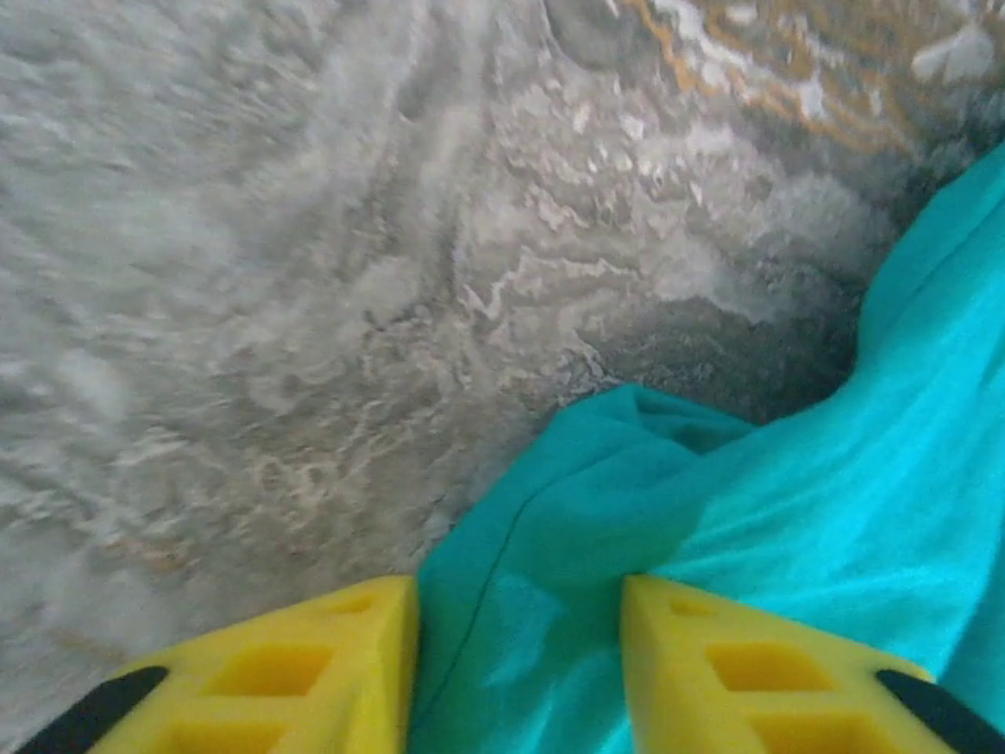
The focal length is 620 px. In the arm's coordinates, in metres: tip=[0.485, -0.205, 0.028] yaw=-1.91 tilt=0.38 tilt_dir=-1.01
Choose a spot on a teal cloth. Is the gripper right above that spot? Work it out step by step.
Teal cloth: at (534, 534)
Where the gripper would land: (518, 609)
Error right in the image ≈ 0.000 m
Error up in the image ≈ 0.015 m
Image right, in the arm's axes = (cos(yaw), sin(yaw)) = (cos(-1.91), sin(-1.91)) = (-0.333, -0.943)
Image up, in the arm's axes = (-sin(yaw), cos(yaw)) = (0.943, -0.333)
Move = error right × image right + error up × image up = 0.000 × (-0.333, -0.943) + 0.015 × (0.943, -0.333) = (0.014, -0.005) m
Target = tip + move = (0.485, -0.205) + (0.014, -0.005) = (0.499, -0.210) m
Length of the move = √(0.014² + (-0.005)²) = 0.015 m
Lined up (within 0.02 m)? 0.015 < 0.02, so yes
